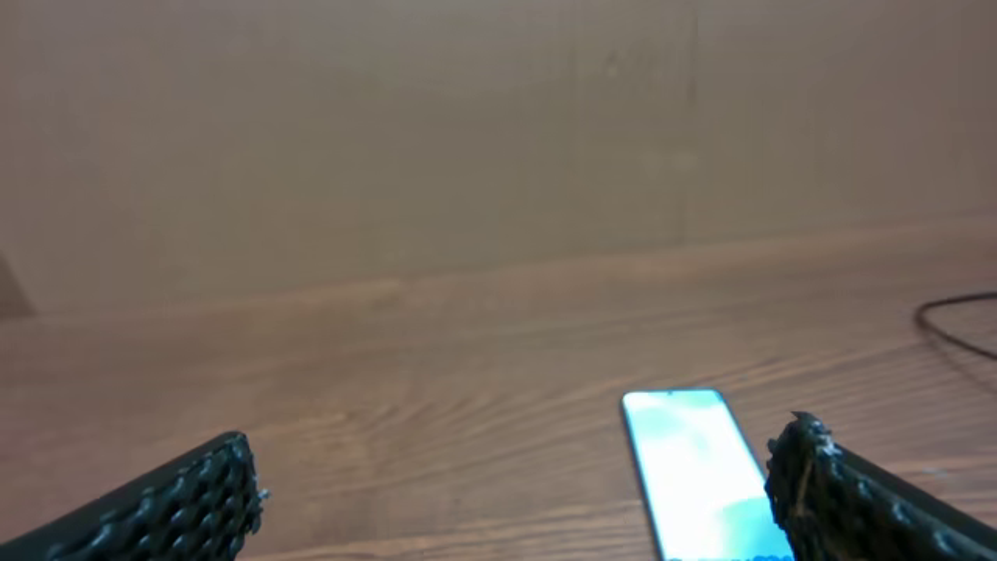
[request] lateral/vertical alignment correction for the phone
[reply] Right by 12.7 cm, then down by 17.8 cm
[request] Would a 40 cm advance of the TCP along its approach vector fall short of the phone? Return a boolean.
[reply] False
